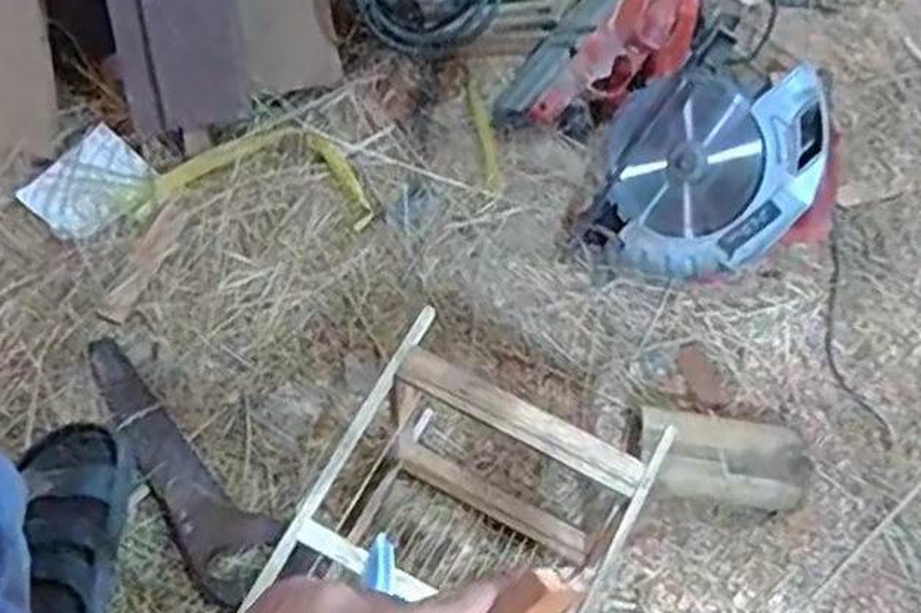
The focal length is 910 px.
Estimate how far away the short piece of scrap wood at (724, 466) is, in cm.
89.3
